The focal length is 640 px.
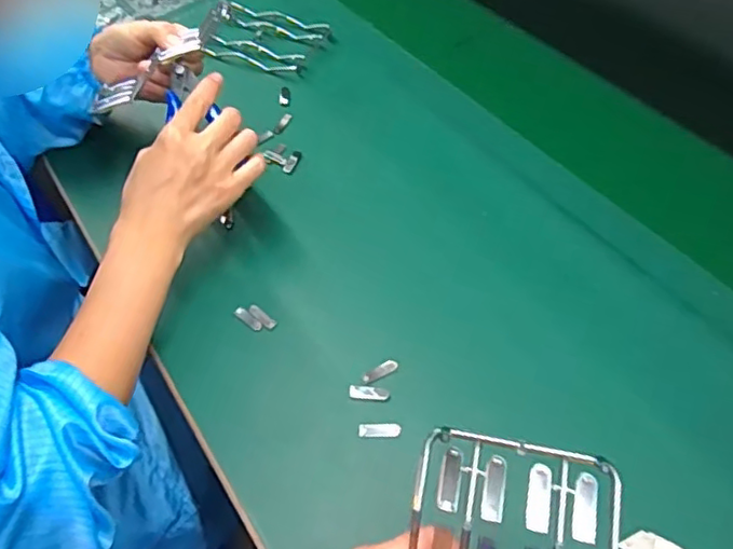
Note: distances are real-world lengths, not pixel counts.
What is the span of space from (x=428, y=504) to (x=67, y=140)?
525 mm

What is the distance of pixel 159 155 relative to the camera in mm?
477

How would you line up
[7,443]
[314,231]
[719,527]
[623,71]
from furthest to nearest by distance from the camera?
[623,71] > [314,231] > [719,527] > [7,443]

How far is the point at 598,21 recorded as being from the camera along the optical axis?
69.56 inches

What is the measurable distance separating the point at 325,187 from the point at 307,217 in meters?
0.036

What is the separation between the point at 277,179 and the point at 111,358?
235 millimetres

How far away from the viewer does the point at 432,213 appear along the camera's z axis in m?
0.576

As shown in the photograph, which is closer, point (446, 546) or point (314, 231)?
point (446, 546)

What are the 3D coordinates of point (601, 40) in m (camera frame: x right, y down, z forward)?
(0.654, -0.658, 1.786)

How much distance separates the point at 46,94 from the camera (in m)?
0.572

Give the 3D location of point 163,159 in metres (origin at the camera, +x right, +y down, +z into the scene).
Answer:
(-0.153, -0.088, 0.473)

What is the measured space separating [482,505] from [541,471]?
1.23 inches

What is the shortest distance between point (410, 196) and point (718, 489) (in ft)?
1.079

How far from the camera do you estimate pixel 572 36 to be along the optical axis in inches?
72.81

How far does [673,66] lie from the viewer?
167.3cm

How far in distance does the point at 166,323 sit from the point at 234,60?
0.339 m

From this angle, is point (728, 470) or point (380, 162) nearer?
point (728, 470)

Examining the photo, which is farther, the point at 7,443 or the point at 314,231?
the point at 314,231

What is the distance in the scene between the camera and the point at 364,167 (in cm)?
60.9

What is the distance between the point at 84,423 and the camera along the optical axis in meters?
0.406

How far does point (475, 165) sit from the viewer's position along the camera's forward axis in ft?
1.933

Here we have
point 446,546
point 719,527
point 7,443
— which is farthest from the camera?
point 719,527

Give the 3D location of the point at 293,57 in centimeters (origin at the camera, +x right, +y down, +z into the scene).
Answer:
(-8.3, -24.5, 70.6)
